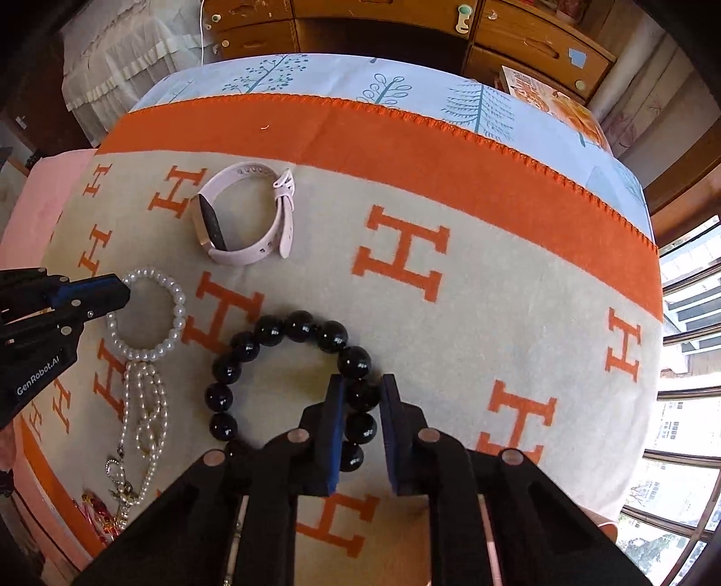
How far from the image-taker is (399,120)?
0.16 metres

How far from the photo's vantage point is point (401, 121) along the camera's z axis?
0.16m

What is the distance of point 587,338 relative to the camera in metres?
0.13

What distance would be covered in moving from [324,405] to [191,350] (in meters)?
0.09

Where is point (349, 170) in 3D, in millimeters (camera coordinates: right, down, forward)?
(-7, -87, 155)

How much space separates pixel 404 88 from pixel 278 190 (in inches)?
6.16

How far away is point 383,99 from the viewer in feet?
0.57

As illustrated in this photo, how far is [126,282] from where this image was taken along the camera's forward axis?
0.14m

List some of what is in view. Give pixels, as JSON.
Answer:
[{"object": "black bead bracelet", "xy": [289, 374]}]

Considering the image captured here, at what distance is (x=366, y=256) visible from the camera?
0.14 meters

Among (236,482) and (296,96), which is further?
(296,96)

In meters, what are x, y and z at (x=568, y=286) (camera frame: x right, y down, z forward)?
(0.130, -0.015, 0.137)

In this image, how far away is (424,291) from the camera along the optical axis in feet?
0.45

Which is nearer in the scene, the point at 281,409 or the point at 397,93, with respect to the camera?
the point at 281,409

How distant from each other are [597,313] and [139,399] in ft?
1.00

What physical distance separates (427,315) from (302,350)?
0.212 ft

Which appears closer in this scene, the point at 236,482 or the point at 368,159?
the point at 236,482

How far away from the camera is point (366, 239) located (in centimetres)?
14.5
